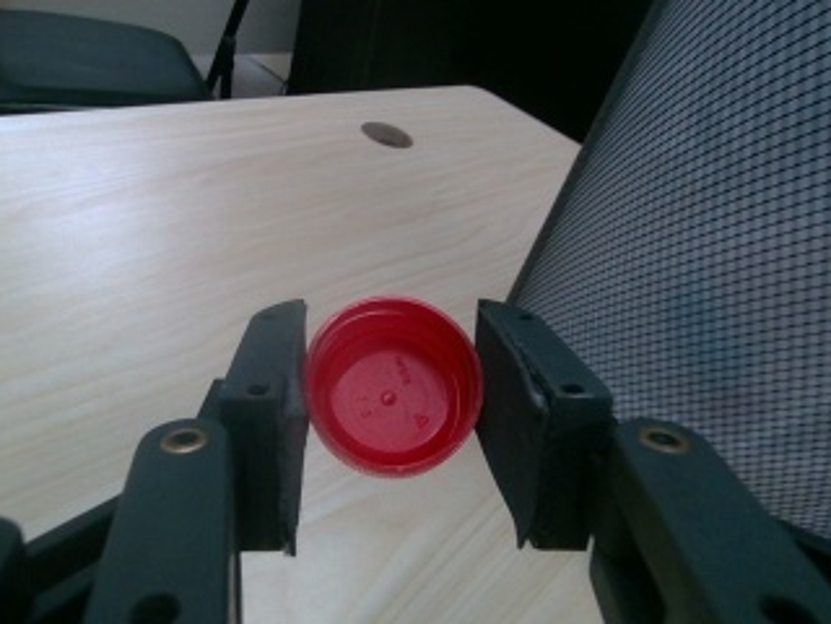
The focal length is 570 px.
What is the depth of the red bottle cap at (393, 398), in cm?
9.3
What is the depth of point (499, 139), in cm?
57.4
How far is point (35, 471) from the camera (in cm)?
20.4
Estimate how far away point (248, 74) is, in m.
1.935
